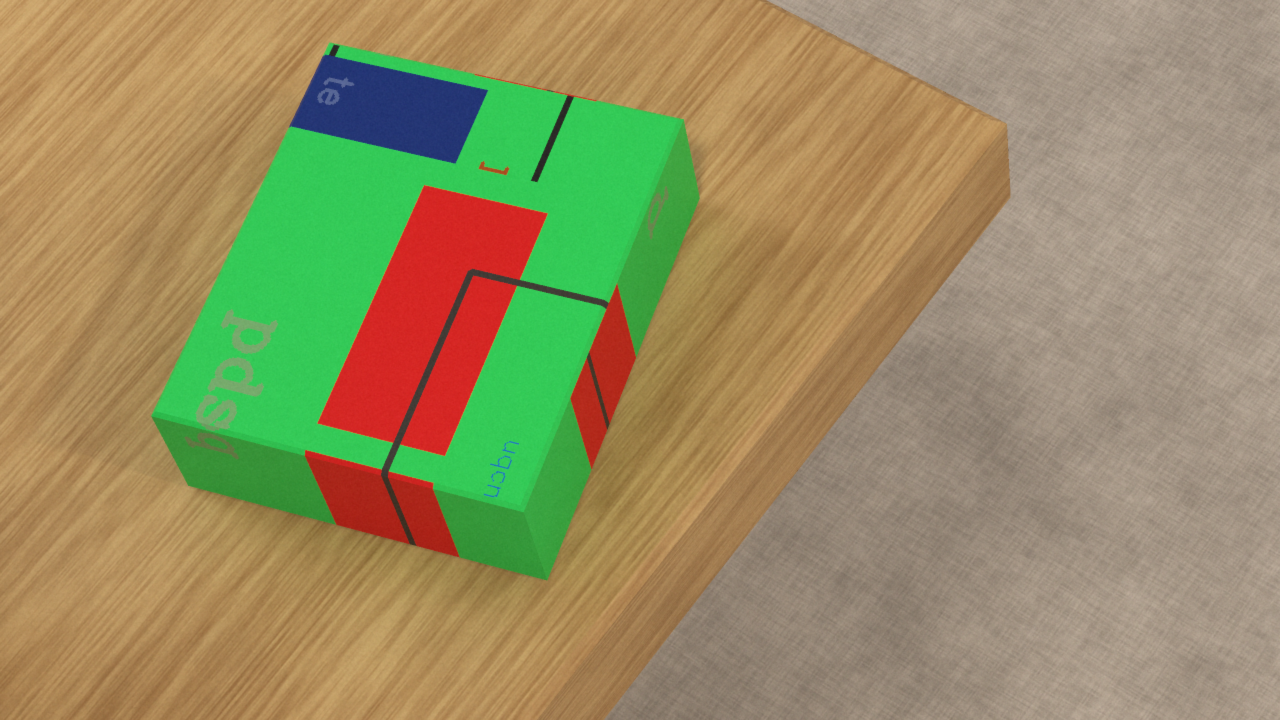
Say the depth of the box at <432, 308>. Give it in meters.
=> 0.567
Can you tell if the surface at <465, 104> is more than 0.2 m away from the camera?
=> yes
The surface at <563, 368> is less than 0.4 m from camera, true?
=> no
Tell me how far into the scene the surface at <287, 450> sits, measured from the camera. Give it in meters.
=> 0.557
How far from the box at <432, 308> is the surface at <465, 104>? Give it in meters.
=> 0.045
please estimate depth for the surface at <518, 393>
Give it in meters.
=> 0.556
